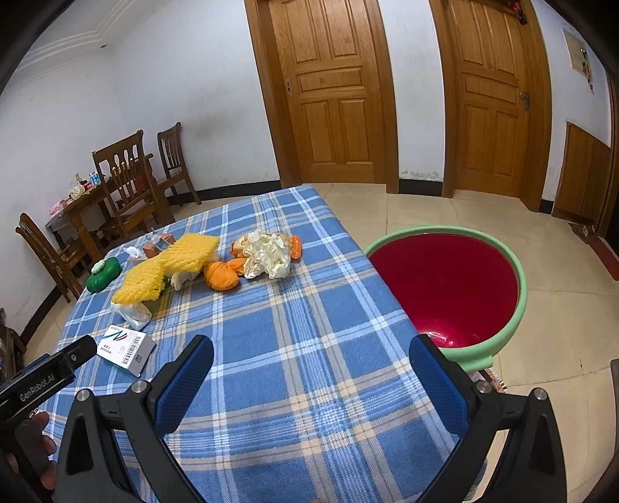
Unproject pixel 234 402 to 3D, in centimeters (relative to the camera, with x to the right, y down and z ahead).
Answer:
(-6.1, 10.8, 16.3)

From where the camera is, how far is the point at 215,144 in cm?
186.4

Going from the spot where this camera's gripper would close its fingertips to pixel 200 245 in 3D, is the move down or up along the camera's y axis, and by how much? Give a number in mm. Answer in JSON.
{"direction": "up", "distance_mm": 67}

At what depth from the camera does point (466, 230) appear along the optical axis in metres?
0.319

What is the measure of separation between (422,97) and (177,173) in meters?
2.331

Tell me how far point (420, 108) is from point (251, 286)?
1685 millimetres

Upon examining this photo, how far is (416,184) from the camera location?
5.260 feet

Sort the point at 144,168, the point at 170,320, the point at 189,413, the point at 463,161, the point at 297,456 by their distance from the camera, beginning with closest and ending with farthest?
1. the point at 297,456
2. the point at 189,413
3. the point at 170,320
4. the point at 144,168
5. the point at 463,161

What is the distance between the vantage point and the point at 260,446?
0.435 feet

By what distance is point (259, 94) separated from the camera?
1.483 metres

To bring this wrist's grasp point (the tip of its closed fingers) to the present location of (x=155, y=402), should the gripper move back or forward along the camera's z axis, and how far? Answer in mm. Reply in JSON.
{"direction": "back", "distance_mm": 72}

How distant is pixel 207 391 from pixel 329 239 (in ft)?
0.781

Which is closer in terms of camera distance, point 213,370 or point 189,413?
point 189,413

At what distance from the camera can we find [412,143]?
55.81 inches

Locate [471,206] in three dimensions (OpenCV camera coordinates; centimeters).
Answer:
(120.3, -46.5, 143.2)

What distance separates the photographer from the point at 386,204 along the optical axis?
62.52 inches

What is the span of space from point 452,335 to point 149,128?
9.959 ft

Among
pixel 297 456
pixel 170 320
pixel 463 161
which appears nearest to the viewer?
pixel 297 456

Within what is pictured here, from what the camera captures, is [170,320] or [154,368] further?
[170,320]

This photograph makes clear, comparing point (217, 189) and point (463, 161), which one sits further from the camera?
point (217, 189)

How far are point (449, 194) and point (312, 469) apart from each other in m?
1.941

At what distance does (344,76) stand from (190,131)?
150.1 centimetres

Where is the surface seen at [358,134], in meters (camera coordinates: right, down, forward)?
(0.393, -1.098, 1.682)

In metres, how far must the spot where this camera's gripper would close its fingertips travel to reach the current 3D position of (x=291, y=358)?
0.074

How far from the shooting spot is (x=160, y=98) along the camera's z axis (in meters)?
1.583

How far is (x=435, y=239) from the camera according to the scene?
36.1cm

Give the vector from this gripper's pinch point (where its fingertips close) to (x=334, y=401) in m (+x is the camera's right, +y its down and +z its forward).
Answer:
(0.017, 0.061, 0.025)
